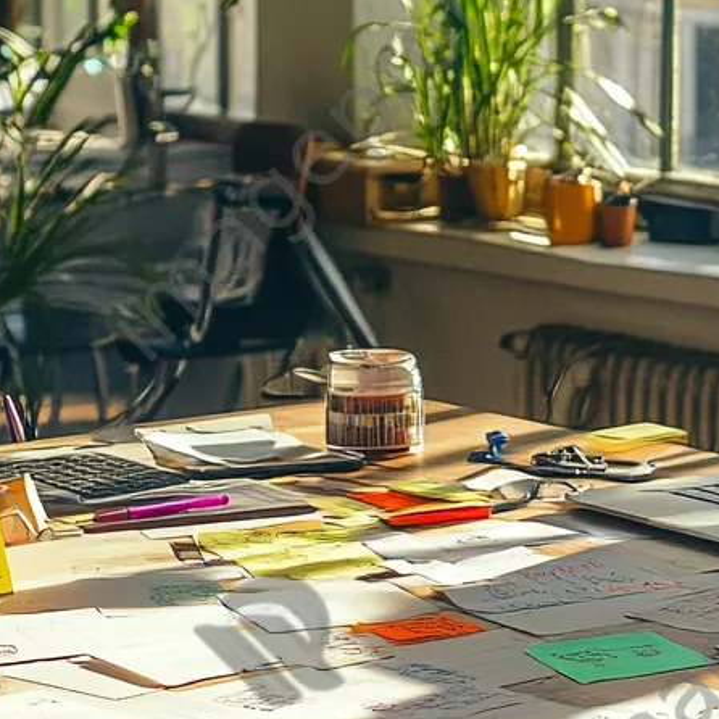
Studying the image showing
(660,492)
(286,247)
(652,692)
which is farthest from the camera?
(286,247)

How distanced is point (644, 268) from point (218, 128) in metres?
1.62

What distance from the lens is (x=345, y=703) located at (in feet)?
5.91

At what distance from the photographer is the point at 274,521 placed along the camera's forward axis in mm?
2501

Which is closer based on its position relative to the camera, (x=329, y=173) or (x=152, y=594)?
(x=152, y=594)

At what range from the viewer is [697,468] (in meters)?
2.77

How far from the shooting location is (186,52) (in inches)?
234

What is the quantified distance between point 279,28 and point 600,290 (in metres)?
1.12

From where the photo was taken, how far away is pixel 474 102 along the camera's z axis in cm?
486

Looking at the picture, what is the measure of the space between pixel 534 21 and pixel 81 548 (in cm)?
268

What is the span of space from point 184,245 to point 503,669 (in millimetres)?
3379

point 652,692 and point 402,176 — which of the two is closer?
point 652,692

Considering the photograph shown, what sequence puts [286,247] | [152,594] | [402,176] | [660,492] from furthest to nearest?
[402,176]
[286,247]
[660,492]
[152,594]

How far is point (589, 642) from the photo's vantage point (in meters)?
1.98

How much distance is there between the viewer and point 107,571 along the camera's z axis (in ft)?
7.45

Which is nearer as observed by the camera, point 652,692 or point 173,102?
point 652,692

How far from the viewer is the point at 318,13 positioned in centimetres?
519

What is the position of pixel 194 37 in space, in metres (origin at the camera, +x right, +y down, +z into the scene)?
(-0.40, -0.78, 5.91)

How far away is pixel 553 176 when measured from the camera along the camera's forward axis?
15.8 feet

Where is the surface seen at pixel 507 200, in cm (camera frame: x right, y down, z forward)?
(30, -32, 487)

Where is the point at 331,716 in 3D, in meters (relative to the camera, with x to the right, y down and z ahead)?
(-0.02, 0.26, 1.77)

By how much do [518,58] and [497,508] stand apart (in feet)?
7.65

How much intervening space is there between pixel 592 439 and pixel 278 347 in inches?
52.1
